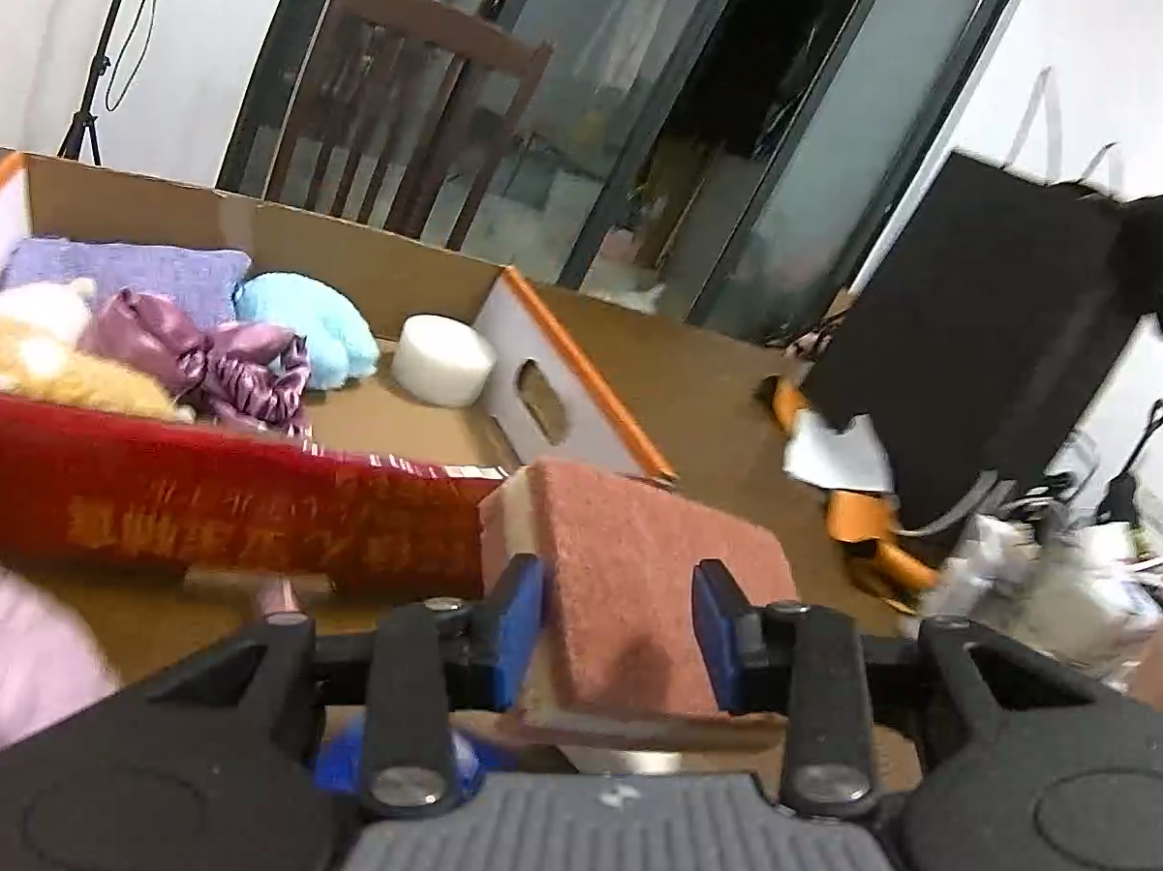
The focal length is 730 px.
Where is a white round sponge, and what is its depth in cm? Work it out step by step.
Position in the image: (444, 361)
Endpoints: (395, 347), (488, 378)
Span in pixels = sqrt((488 - 395)^2 + (378 - 347)^2) = 98 px
Actual span: about 5.7 cm
Depth = focal length * actual span / span in pixels = 730 * 5.7 / 98 = 42.5 cm
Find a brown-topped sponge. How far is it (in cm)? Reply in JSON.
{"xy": [641, 585], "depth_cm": 15.6}
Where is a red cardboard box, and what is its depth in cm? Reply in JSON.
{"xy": [171, 498], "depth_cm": 19.9}
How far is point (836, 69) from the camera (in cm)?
224.0
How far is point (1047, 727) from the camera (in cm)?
6.3
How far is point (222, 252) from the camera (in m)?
0.349
